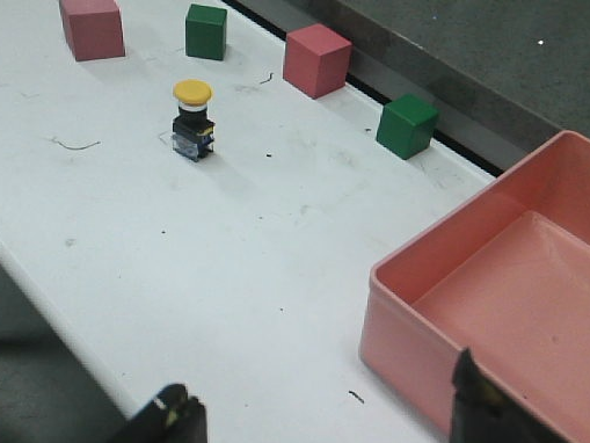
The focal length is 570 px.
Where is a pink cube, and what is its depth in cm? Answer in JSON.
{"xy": [315, 58], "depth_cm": 69.1}
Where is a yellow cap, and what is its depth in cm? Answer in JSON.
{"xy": [192, 92], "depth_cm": 56.8}
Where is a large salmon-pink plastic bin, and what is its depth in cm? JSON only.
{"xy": [555, 275], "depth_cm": 57.0}
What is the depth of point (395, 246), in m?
0.573
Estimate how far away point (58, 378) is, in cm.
121.8
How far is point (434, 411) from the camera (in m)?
0.432
